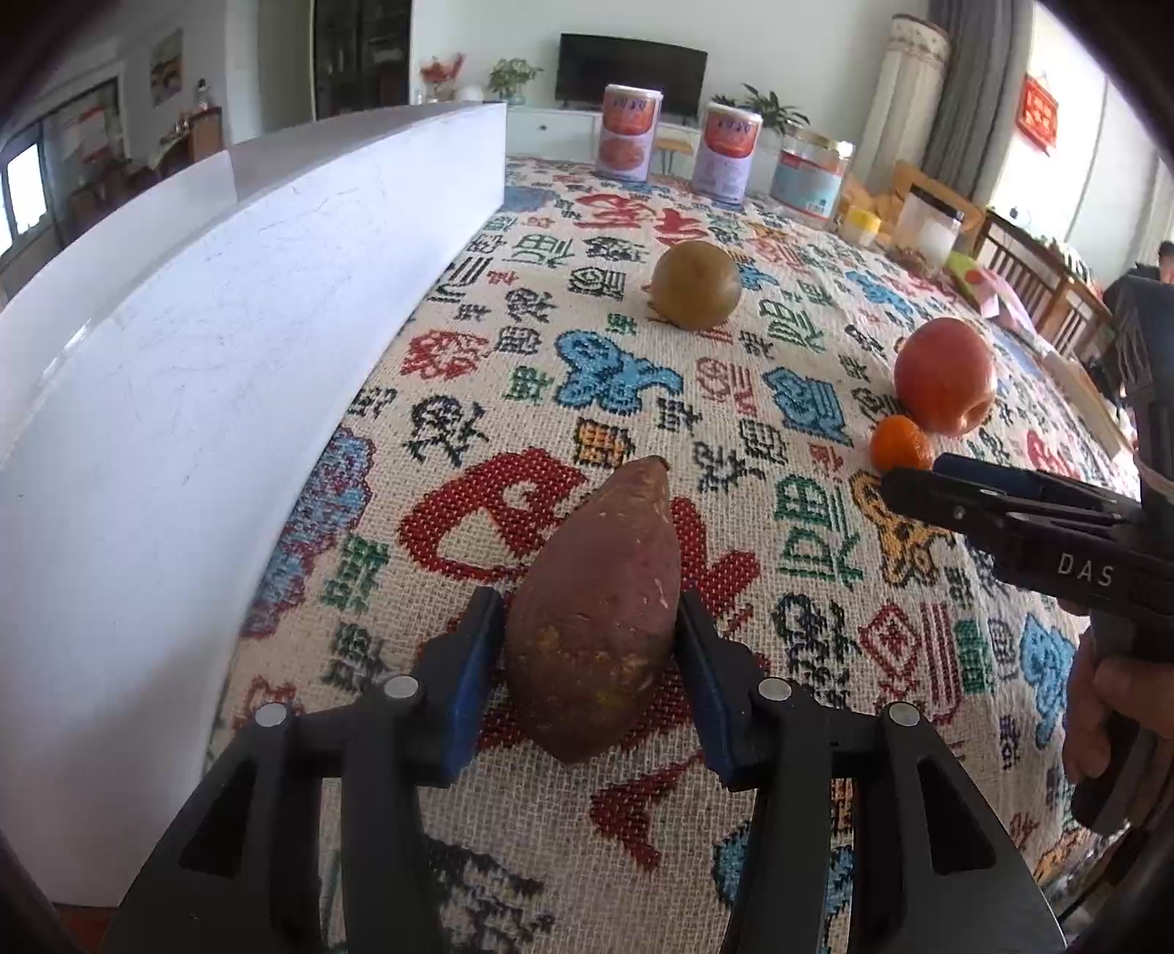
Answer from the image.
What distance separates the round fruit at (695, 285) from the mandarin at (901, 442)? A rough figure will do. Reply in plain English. Close to 12 centimetres.
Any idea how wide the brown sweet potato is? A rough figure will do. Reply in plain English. I'd estimate 4 centimetres.
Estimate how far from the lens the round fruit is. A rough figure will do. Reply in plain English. Depth: 20 centimetres.
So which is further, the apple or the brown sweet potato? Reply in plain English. The apple is the farther one.
